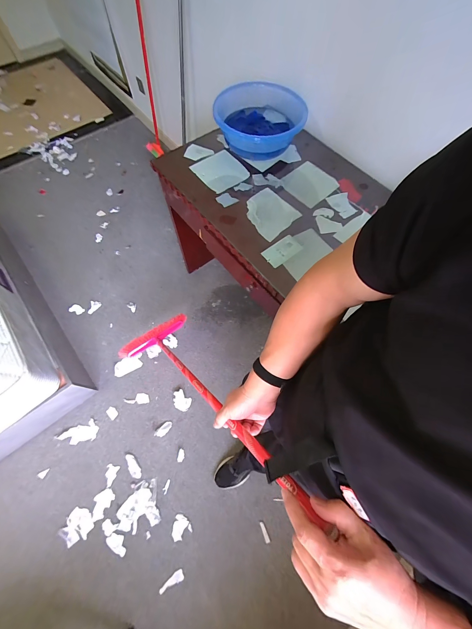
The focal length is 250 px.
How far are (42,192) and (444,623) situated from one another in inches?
103.82

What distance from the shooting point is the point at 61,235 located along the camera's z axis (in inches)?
67.83

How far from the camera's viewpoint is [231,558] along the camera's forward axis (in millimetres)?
1051

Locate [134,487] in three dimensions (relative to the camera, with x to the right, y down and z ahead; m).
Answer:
(-0.460, 0.785, 1.135)

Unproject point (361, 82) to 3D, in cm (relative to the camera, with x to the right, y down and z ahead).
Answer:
(32.2, -59.8, 64.3)

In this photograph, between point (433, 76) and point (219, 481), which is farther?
point (219, 481)

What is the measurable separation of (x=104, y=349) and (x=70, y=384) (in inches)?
12.08

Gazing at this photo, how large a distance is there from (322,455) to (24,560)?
150.7 centimetres

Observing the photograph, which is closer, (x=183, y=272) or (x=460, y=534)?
(x=460, y=534)

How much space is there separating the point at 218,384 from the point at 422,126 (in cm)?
123.1

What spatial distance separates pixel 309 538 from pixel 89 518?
1.266 metres

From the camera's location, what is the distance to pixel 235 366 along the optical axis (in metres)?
1.366

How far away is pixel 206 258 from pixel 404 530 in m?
1.441

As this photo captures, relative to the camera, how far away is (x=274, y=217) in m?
0.828

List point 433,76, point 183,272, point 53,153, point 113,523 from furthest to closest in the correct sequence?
point 53,153 → point 183,272 → point 113,523 → point 433,76

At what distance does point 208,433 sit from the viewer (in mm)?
1250

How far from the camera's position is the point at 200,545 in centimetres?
106.6

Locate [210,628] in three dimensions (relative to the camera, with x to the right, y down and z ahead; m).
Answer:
(-0.098, 1.195, 0.951)

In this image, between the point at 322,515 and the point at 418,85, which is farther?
the point at 418,85

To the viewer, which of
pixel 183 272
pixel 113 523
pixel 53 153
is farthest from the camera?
pixel 53 153

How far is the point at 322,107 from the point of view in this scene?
0.809 metres

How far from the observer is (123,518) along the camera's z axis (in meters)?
1.092

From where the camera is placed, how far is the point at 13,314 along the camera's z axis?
3.577 ft
